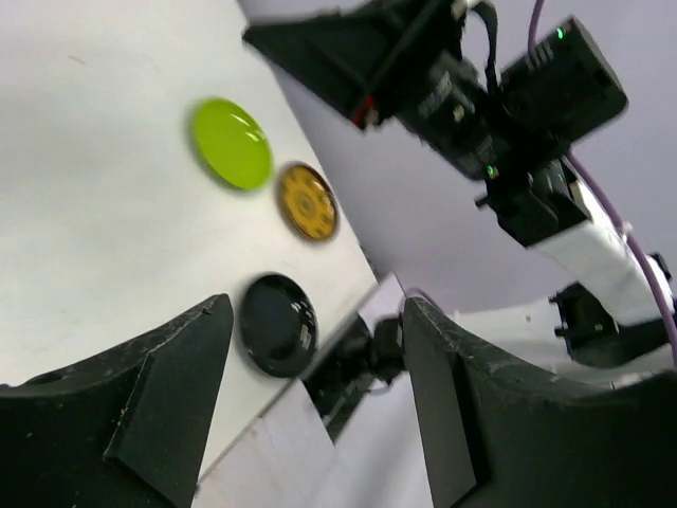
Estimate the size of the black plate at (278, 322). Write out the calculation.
Real span ≈ 14.4 cm
Opposite edges: (277, 274), (277, 376)
Span in pixels = 376 - 274 = 102 px
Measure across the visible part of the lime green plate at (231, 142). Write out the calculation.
Real span ≈ 14.5 cm
Opposite edges: (198, 108), (267, 178)
Span in pixels = √((267 - 198)² + (178 - 108)²) = 98 px
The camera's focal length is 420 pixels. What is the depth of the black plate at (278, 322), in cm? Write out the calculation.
Depth = focal length × real span / span in pixels = 420 × 14.4 / 102 = 59.3 cm
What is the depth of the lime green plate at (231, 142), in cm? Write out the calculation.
Depth = focal length × real span / span in pixels = 420 × 14.5 / 98 = 62.1 cm
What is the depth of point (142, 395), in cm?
8.2
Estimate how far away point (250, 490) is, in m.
0.48
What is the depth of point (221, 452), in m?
0.47
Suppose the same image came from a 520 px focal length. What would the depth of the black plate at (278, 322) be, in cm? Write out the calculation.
Depth = focal length × real span / span in pixels = 520 × 14.4 / 102 = 73.4 cm
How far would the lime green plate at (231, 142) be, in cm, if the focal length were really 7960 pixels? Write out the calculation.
Depth = focal length × real span / span in pixels = 7960 × 14.5 / 98 = 1177.8 cm
